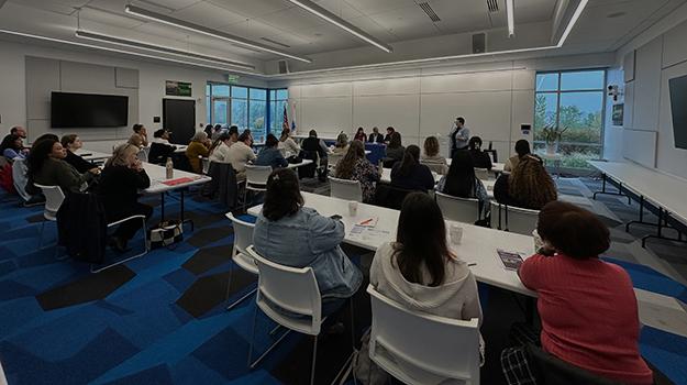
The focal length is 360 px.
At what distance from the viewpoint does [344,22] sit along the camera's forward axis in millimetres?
6664

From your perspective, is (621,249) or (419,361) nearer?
(419,361)

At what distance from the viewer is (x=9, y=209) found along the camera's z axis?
564 centimetres

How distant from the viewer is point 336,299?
2066mm

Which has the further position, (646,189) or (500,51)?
(500,51)

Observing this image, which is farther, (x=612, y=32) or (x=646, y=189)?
(x=612, y=32)

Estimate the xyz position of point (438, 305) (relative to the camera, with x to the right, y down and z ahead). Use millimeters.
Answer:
(384, 458, 1474)

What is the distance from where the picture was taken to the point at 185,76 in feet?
39.8

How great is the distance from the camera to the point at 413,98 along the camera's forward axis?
11.6 metres

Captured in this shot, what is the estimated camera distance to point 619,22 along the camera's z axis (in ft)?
20.1

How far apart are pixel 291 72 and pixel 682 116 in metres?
10.7

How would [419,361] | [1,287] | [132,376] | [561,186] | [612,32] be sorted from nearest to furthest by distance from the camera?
1. [419,361]
2. [132,376]
3. [1,287]
4. [612,32]
5. [561,186]

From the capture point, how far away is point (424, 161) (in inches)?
226

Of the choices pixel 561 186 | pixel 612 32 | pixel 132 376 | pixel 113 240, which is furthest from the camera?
pixel 561 186

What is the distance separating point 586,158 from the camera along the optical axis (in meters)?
9.62

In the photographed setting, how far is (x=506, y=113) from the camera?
1010 cm

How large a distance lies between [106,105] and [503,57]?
36.1ft

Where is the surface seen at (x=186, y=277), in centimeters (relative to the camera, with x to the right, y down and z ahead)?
(-148, 80, 341)

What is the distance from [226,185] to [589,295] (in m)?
5.09

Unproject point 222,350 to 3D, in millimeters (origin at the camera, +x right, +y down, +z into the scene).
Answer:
(-793, 1034, 2379)

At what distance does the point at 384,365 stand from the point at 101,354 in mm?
1894

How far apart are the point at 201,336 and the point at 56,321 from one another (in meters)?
1.14

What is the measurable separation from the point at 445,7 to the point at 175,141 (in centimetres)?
928
